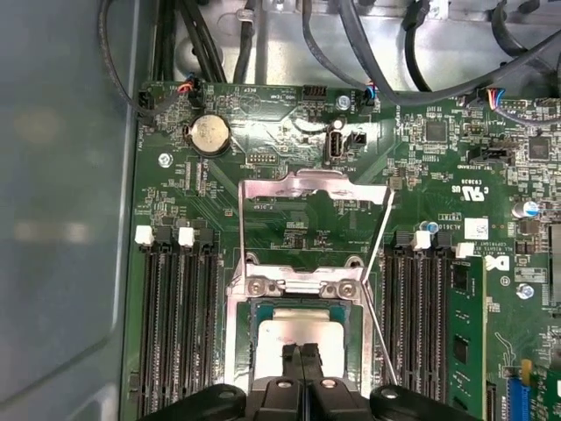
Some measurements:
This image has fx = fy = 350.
i need the depth for the motherboard at (x=438, y=149)
Report lengths in inches. Answer: 7.5in.
i need the depth for the point at (x=151, y=251)
Report lengths in inches. Answer: 6.8in.
i need the depth for the cpu at (x=273, y=346)
Report lengths in inches. Answer: 6.6in.
i need the depth for the socket at (x=264, y=286)
Report lengths in inches. Answer: 6.9in.
i need the depth for the point at (x=103, y=129)
Report lengths in inches. Answer: 6.2in.
i need the depth for the point at (x=35, y=287)
Report lengths in inches. Answer: 4.5in.
